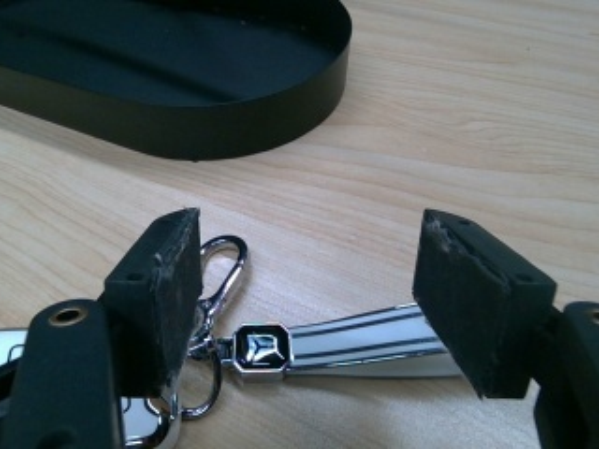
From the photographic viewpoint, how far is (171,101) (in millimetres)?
220

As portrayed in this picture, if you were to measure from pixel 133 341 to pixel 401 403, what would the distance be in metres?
0.086

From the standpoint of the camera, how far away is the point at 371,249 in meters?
0.160

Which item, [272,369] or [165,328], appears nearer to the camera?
[165,328]

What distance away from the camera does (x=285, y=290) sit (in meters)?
0.147

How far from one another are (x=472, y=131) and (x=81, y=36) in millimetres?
256

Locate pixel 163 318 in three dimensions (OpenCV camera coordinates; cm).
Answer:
(-2.4, 1.7, 7.0)

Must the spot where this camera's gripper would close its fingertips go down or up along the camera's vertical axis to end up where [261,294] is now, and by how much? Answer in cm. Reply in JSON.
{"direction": "down", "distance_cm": 1.9}

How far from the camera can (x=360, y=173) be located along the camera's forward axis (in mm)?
188

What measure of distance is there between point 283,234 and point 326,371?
0.060 m

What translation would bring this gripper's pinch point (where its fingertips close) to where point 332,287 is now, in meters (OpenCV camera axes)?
(0.009, 0.016, 0.036)

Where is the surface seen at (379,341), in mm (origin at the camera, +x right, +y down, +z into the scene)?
(23, 34, 121)

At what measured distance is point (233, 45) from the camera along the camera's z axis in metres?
0.259

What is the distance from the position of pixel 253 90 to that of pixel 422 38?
128mm

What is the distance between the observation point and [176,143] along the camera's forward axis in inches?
7.23

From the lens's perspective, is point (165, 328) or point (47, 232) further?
point (47, 232)

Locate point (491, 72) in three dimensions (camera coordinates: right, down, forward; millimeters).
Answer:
(114, -91, 248)

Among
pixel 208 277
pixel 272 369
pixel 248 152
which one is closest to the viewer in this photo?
pixel 272 369

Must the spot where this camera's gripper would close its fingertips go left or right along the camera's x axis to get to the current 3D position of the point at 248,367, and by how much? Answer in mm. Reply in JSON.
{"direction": "left", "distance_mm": 18}

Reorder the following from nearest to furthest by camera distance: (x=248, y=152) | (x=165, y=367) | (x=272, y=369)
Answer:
(x=165, y=367) < (x=272, y=369) < (x=248, y=152)

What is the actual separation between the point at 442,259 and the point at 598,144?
169mm

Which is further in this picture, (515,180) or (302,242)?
(515,180)

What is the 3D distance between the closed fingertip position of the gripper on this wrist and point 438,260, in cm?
3.6

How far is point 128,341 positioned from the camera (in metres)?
0.069

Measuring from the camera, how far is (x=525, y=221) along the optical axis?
17.1 cm

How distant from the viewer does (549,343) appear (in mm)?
68

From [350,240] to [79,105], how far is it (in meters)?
0.143
